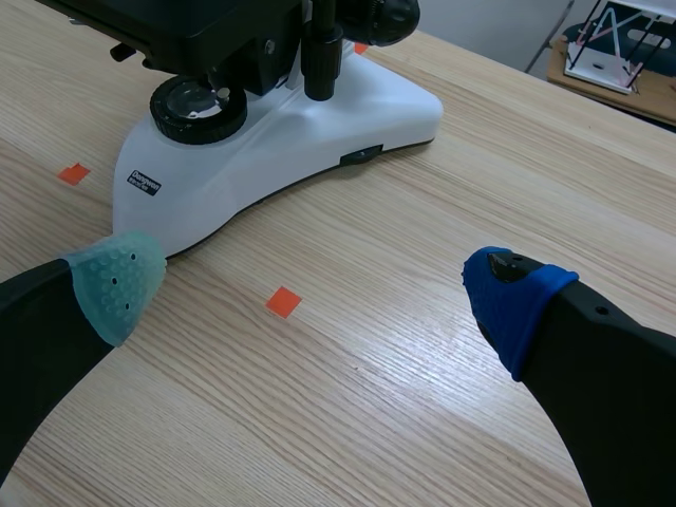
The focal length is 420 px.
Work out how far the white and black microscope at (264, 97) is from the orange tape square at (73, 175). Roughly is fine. The vector from the white and black microscope at (264, 97) to the orange tape square at (73, 175) has a length of 177 millimeters.
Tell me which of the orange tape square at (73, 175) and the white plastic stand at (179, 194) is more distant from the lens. Between the orange tape square at (73, 175) and the white plastic stand at (179, 194), the one lying at greater depth is the orange tape square.
